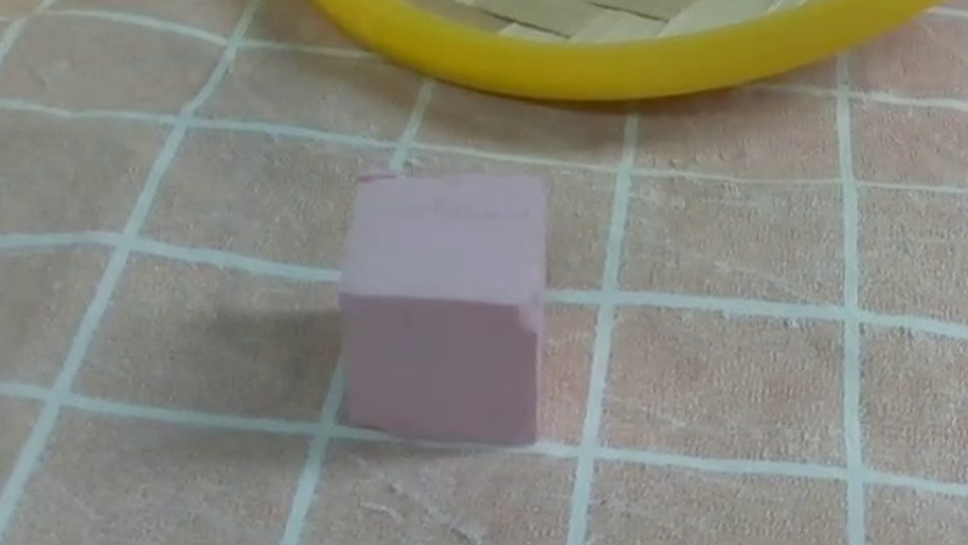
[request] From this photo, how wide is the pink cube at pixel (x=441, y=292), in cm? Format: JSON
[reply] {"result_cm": 3.4}
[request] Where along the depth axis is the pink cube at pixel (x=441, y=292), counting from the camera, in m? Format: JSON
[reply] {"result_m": 0.262}
